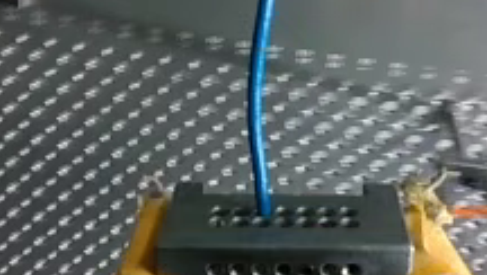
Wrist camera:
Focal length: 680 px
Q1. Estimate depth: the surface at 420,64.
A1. Approx. 447 mm.

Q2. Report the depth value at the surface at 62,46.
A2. Approx. 502 mm.

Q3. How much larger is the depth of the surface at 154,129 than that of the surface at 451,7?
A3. Approx. 72 mm.

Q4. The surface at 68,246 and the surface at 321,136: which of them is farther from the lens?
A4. The surface at 68,246.

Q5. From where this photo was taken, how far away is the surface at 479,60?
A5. Approx. 438 mm.

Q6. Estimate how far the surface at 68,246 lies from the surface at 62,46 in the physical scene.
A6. Approx. 161 mm.

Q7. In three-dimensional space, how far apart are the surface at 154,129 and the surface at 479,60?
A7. Approx. 232 mm.

